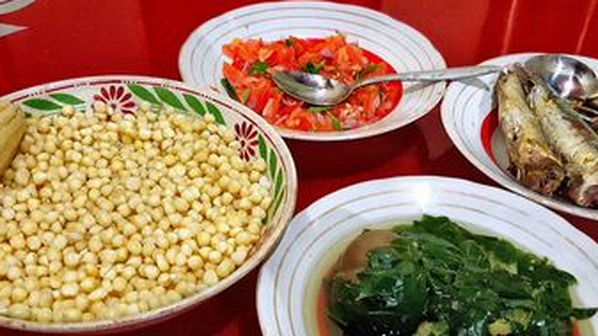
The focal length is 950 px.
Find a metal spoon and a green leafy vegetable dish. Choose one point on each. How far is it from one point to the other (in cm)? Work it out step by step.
Metal spoon: at (341, 91), depth ≈ 72.7 cm
Green leafy vegetable dish: at (453, 329), depth ≈ 54.8 cm
Offset across the image ≈ 17.7 cm
Depth offset = 72.7 − 54.8 = 17.9 cm
Distance = √(offset across the image² + depth offset²) = √(17.7² + 17.9²) = 25.2 cm
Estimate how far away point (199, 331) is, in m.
0.575
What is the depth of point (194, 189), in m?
0.607
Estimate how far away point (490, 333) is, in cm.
54.8
